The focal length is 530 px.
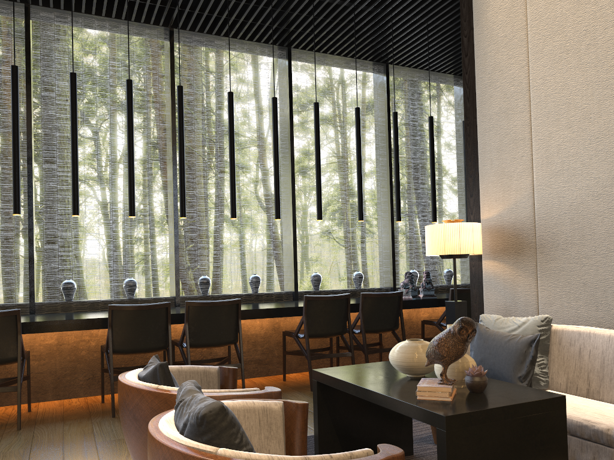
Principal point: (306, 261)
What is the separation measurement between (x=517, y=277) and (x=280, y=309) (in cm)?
226

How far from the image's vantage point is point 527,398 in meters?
1.98

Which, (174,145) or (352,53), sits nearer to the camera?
(174,145)

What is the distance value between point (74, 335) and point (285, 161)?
3.54m

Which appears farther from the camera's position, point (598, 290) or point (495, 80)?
point (495, 80)

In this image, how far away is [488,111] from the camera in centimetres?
369

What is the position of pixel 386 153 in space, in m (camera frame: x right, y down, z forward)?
(1.12, -1.52, 7.49)

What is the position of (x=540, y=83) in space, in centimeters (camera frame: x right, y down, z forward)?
(145, -111, 330)

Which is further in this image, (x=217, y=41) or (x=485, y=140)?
(x=217, y=41)

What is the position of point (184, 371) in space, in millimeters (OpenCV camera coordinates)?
(-602, 542, 2606)

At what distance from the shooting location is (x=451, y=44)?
22.8 ft

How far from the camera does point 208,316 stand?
4.28 m

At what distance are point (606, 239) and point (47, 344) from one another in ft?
13.9

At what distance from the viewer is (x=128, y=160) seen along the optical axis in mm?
4839

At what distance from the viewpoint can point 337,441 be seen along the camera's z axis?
2.71 metres

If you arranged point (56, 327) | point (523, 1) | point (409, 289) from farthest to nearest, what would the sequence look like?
1. point (409, 289)
2. point (56, 327)
3. point (523, 1)

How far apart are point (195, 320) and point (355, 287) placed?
136 inches

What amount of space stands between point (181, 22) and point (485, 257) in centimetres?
447

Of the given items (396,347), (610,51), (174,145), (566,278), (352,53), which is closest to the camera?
(396,347)

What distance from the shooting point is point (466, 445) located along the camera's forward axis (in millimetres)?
1810

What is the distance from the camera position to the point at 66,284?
18.7ft

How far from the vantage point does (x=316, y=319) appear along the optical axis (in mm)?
4721

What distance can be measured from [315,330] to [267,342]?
77 centimetres
